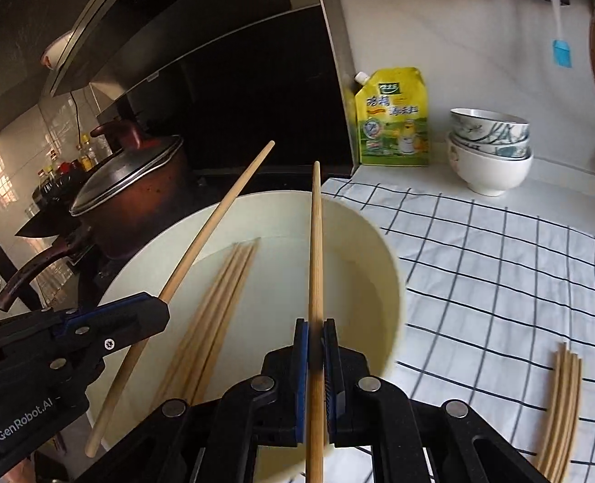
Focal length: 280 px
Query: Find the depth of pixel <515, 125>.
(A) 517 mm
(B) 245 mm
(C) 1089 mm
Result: B
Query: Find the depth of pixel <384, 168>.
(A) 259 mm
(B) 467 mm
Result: B
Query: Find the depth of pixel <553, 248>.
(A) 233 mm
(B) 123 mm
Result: A
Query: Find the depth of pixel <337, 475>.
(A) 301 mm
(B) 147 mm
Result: B
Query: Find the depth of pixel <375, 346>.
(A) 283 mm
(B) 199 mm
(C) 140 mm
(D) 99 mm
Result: B
